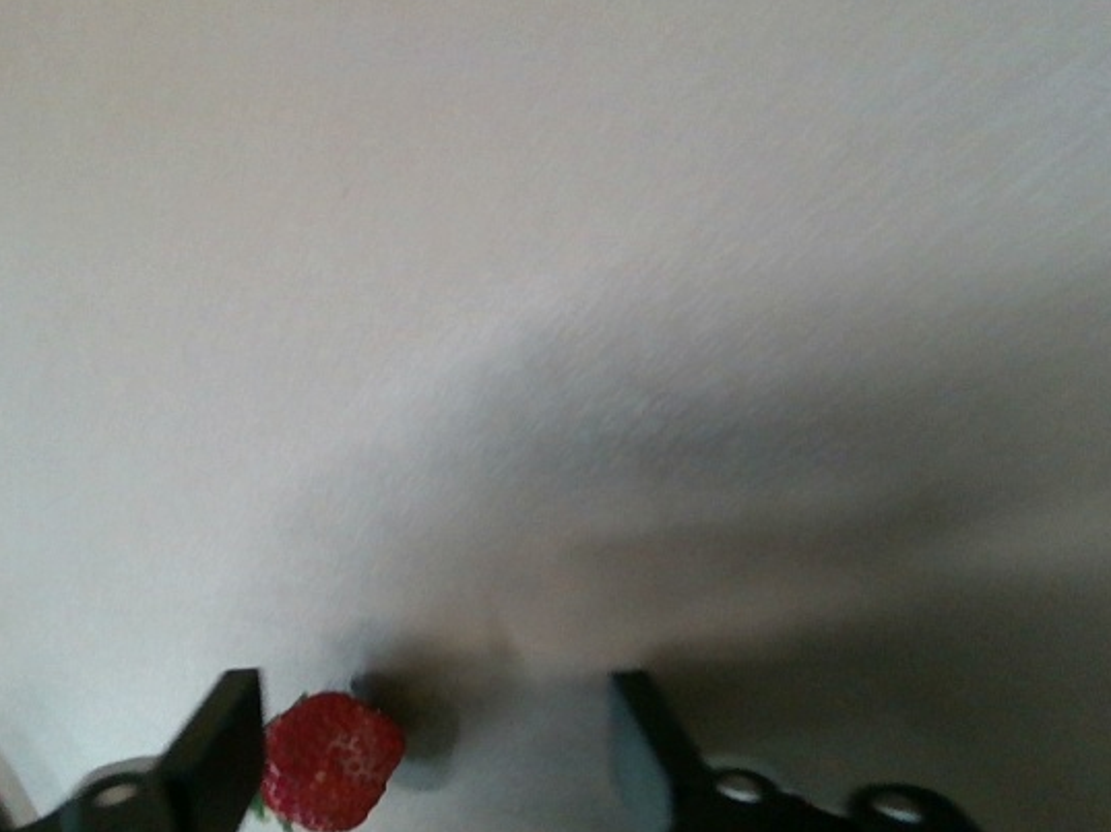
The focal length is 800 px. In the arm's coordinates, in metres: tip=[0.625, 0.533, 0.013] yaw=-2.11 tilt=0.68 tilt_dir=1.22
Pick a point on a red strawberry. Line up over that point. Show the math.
Red strawberry: at (333, 750)
Where the gripper would land: (485, 675)
Gap right in the image ≈ -0.020 m
Gap up in the image ≈ -0.012 m
Image right, in the arm's axes = (cos(yaw), sin(yaw)) = (cos(-2.11), sin(-2.11)) = (-0.513, -0.858)
Image up, in the arm's axes = (-sin(yaw), cos(yaw)) = (0.858, -0.513)
Move = gap right × image right + gap up × image up = -0.020 × (-0.513, -0.858) + (-0.012) × (0.858, -0.513) = (0.000, 0.023) m
New position = tip + move = (0.625, 0.533) + (0.000, 0.023) = (0.625, 0.556) m
Distance to move = √(0.000² + 0.023²) = 0.023 m
Lined up to begin with (within 0.02 m)? 0.023 ≥ 0.02, so no
